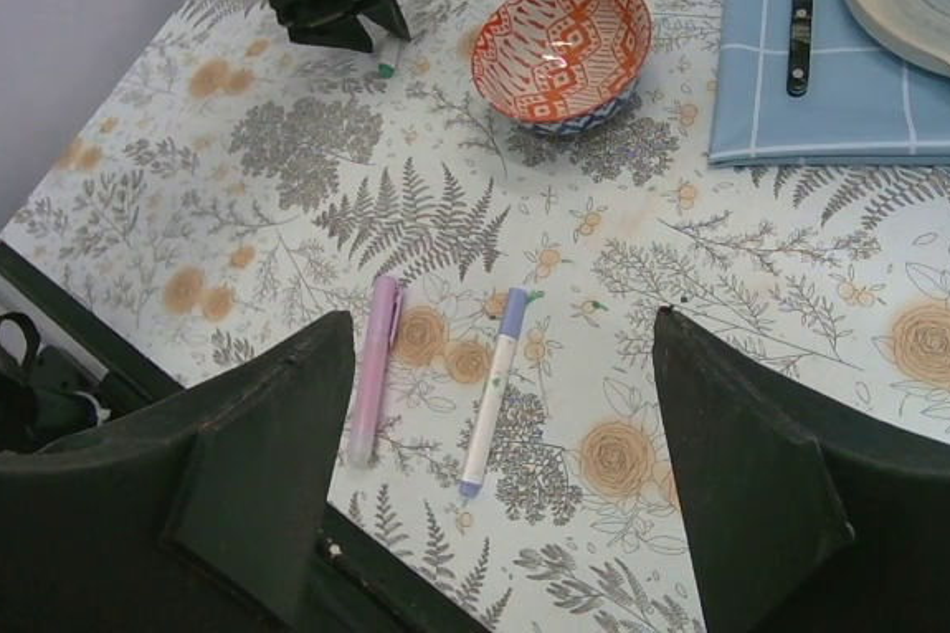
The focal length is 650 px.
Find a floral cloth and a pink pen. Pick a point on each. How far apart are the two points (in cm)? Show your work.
Floral cloth: at (232, 202), depth ≈ 52.7 cm
Pink pen: at (385, 303), depth ≈ 41.8 cm
Gap across the image ≈ 16.3 cm
Depth gap = 52.7 - 41.8 = 10.9 cm
Distance = sqrt(gap across the image^2 + depth gap^2) = sqrt(16.3^2 + 10.9^2) = 19.6 cm
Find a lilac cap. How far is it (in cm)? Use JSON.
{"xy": [511, 328], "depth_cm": 39.2}
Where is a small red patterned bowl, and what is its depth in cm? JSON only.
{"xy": [559, 55], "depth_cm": 45.9}
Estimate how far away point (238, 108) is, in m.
0.57
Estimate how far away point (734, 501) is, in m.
0.10
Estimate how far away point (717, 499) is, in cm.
10.3
